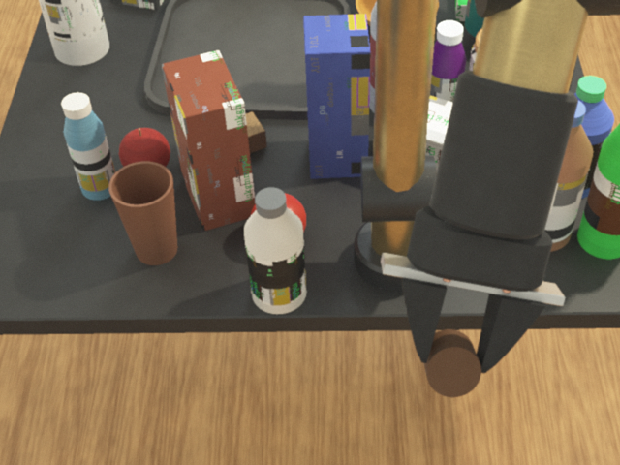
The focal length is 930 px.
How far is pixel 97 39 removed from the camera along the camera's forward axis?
4.180 ft

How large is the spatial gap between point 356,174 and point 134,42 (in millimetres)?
409

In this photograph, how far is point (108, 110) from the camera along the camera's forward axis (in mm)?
1224

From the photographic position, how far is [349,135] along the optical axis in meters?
1.08

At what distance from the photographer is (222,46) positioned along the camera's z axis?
1303 mm

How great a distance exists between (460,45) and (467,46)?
174mm

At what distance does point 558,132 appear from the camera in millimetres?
482

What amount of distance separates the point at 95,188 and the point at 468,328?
462mm

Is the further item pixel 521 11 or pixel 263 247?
pixel 263 247

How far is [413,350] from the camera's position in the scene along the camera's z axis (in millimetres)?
1772

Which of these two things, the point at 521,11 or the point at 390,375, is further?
the point at 390,375

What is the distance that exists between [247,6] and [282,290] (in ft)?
1.83

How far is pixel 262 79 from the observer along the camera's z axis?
1252 mm

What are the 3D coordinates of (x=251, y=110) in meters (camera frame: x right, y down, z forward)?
(-0.075, -0.155, 1.196)

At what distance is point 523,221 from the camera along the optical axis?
1.611 feet

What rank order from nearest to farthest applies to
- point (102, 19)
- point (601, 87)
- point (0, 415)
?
point (601, 87)
point (102, 19)
point (0, 415)

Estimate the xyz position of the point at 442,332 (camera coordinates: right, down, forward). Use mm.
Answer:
(79, 60, 552)

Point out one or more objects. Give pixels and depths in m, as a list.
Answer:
- box (337,93): 1.030 m
- cup (150,218): 0.980 m
- cylinder (452,364): 0.532 m
